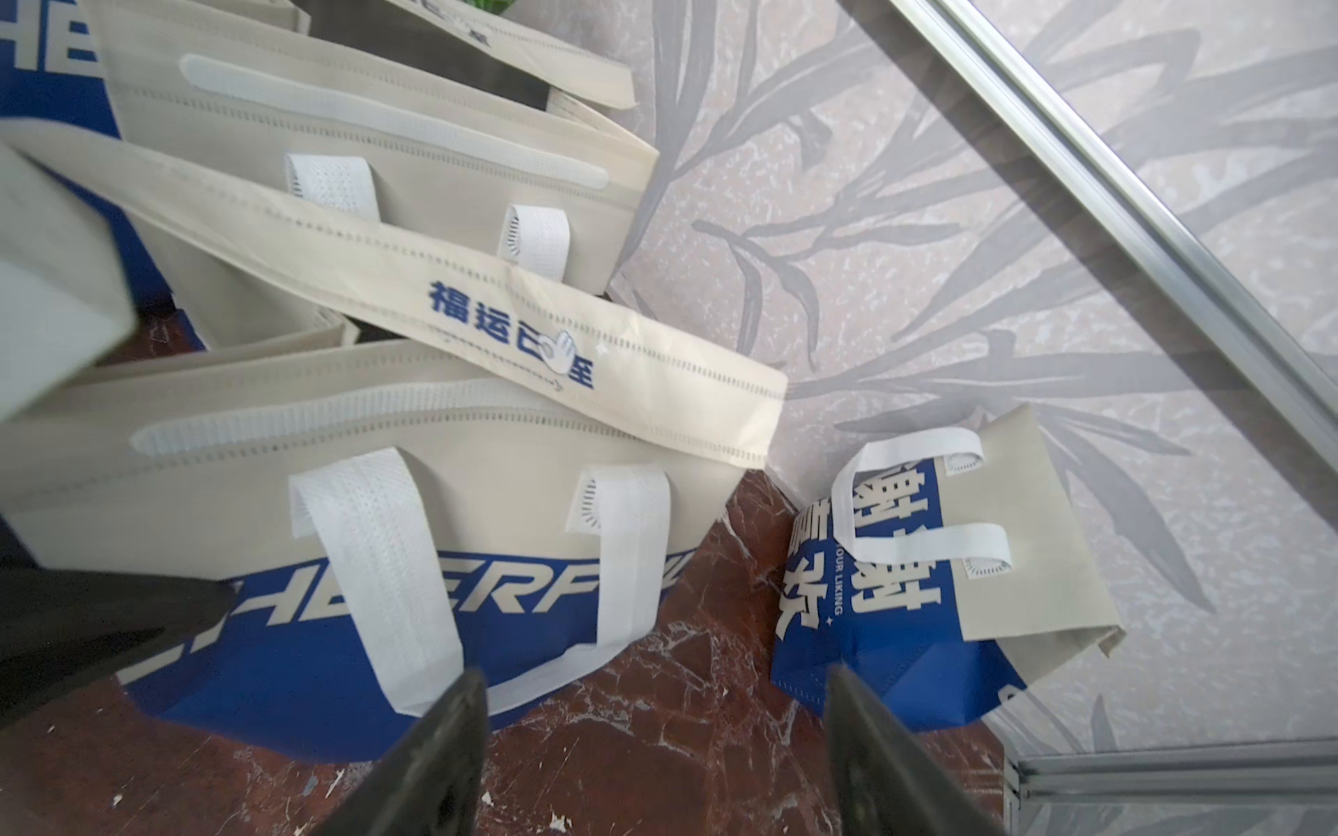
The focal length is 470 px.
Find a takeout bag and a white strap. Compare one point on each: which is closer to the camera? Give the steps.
Takeout bag: at (941, 587), depth ≈ 34.2 cm
White strap: at (536, 230), depth ≈ 22.5 cm
Compare the depths: 22.5 < 34.2
Closer to the camera: white strap
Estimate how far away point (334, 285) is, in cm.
10.3
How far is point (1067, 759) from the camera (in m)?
0.572
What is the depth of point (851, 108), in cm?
42.8
